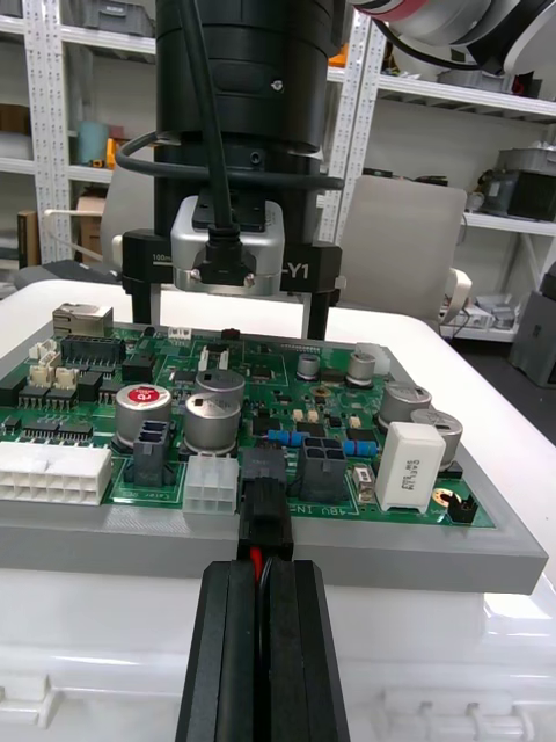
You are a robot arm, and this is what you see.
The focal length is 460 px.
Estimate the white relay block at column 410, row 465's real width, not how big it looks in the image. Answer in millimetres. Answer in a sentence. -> I'd put it at 15 mm.
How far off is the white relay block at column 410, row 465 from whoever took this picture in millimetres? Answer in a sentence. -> Its depth is about 122 mm.
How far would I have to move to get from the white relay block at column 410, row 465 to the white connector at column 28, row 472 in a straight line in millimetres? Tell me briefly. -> Approximately 101 mm.
